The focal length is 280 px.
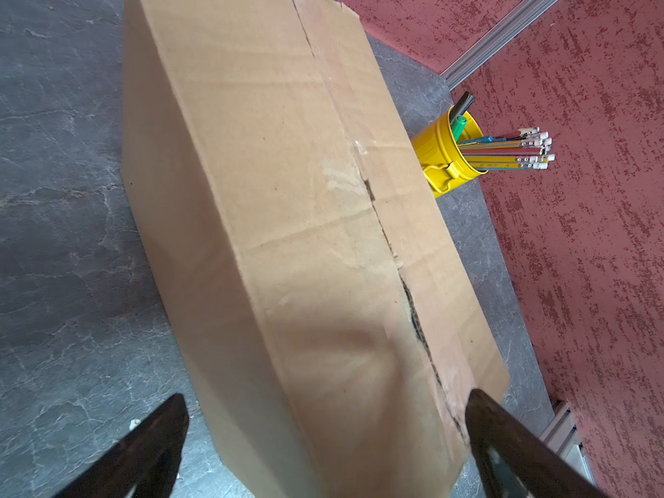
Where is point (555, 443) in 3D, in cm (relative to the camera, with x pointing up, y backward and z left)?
(-31.9, -50.3, -39.2)

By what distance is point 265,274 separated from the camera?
95 millimetres

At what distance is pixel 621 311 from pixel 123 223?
0.743 m

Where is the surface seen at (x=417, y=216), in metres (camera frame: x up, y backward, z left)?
(0.017, -0.153, -0.046)

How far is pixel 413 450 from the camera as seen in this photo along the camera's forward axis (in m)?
0.109

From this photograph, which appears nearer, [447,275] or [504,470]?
[504,470]

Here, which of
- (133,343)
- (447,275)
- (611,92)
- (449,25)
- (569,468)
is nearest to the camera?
(569,468)

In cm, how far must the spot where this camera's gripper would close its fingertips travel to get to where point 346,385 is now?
1.1

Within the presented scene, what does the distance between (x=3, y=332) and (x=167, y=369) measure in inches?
3.71

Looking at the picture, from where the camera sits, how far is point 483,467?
0.087 m

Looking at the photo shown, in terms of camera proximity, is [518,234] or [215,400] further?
[518,234]

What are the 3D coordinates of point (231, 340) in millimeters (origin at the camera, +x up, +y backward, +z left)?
(-35, -114, 41)

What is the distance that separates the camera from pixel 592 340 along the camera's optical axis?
1.759 feet

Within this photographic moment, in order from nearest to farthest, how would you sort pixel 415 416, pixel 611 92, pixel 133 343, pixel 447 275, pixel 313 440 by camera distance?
pixel 313 440 → pixel 415 416 → pixel 447 275 → pixel 133 343 → pixel 611 92

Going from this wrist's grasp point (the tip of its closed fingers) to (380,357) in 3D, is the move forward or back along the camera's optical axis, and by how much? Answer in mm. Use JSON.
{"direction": "forward", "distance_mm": 18}

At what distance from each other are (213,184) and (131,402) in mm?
182

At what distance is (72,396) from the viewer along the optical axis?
0.175 m

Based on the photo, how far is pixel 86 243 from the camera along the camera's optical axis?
19.9 cm

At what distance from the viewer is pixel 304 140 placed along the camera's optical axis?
11.8 centimetres

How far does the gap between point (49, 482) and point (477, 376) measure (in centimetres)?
24.8

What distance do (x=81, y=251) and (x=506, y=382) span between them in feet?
0.953

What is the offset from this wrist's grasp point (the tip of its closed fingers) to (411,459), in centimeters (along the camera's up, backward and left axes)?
(-2.4, -1.3, -3.3)

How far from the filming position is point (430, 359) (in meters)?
0.127

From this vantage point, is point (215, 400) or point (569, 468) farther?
point (215, 400)

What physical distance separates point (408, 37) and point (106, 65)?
56.7cm

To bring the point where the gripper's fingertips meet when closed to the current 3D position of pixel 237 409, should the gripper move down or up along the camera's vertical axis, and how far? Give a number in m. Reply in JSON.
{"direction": "down", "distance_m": 0.022}

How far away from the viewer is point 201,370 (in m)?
0.173
